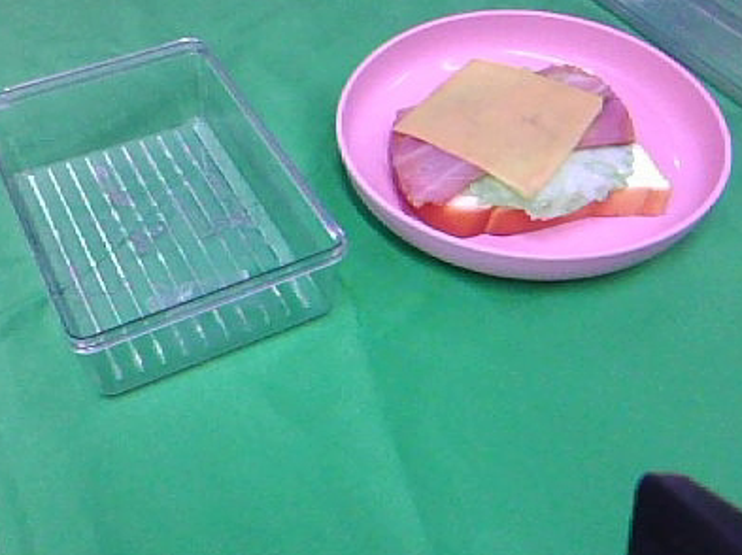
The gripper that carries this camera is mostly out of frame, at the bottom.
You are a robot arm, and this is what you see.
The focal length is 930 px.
Relative to the end effector, the cheese near 506,119 falls on the right.
Along where the gripper points, the separation between its tips and the cheese near 506,119 is 408 mm.
